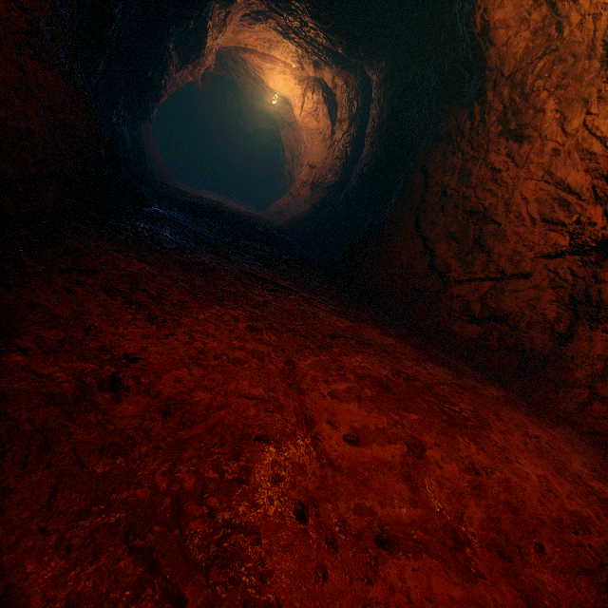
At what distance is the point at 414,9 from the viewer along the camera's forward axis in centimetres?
541

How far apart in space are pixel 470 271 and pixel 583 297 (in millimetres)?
1245

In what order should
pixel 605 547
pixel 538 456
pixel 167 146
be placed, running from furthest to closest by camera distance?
1. pixel 167 146
2. pixel 538 456
3. pixel 605 547

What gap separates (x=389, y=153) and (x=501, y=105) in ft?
9.96

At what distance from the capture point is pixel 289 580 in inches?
33.5

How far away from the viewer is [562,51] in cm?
346

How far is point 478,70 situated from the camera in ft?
14.4

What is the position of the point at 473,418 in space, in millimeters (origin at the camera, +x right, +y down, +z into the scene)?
(1145, 773, 2053)

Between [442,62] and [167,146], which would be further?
[167,146]

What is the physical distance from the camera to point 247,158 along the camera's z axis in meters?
15.5

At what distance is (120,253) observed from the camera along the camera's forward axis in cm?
242

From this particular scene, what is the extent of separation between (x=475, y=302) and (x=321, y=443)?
3424 mm

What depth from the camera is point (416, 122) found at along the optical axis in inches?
248

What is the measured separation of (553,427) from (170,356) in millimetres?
2890

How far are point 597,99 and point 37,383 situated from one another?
5.18 meters

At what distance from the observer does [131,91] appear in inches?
218

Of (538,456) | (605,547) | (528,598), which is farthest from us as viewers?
(538,456)

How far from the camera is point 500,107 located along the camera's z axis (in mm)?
4062

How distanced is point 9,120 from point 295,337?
2.51 meters

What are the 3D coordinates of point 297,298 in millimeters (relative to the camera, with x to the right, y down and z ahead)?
(-65, -55, 3191)

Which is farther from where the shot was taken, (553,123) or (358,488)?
(553,123)

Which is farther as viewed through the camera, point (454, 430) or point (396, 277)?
point (396, 277)

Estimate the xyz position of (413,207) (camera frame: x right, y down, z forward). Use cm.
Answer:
(189, -167, 525)
